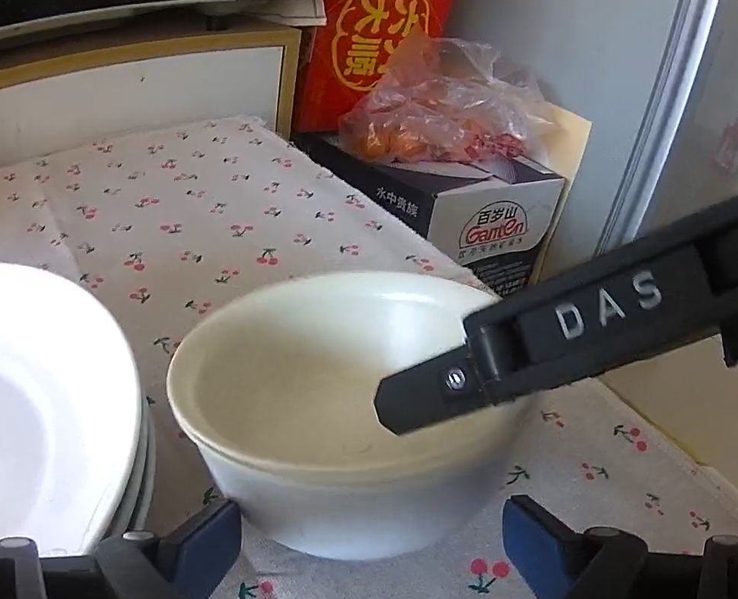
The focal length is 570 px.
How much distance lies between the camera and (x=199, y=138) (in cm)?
46.1

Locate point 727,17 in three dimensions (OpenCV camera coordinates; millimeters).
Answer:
(440, -373, 537)

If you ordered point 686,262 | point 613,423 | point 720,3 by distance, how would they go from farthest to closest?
1. point 720,3
2. point 613,423
3. point 686,262

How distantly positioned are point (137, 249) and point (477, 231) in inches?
18.67

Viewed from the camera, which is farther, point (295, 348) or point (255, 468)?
point (295, 348)

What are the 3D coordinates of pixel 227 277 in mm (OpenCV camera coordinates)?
(-77, -13, 302)

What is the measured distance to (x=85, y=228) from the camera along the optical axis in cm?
32.5

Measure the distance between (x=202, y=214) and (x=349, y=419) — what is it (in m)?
0.225

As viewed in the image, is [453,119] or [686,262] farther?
[453,119]

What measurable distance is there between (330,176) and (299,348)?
0.817 feet

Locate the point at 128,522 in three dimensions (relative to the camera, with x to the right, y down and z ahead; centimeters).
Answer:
(-6.8, 6.0, 13.8)

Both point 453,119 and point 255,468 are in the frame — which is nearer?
point 255,468

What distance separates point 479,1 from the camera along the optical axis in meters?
0.773

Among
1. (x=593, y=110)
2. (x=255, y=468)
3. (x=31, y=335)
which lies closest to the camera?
(x=255, y=468)

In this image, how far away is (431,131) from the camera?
66.3cm

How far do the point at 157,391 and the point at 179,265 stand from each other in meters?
0.100

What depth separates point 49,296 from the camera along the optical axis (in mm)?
193

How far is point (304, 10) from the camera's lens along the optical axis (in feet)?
1.746

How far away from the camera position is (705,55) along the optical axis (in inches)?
22.06

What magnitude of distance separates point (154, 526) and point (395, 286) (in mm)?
120

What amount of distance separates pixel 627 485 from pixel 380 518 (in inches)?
5.92

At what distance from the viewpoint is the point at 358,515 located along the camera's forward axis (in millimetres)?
120

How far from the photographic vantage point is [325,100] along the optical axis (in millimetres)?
728
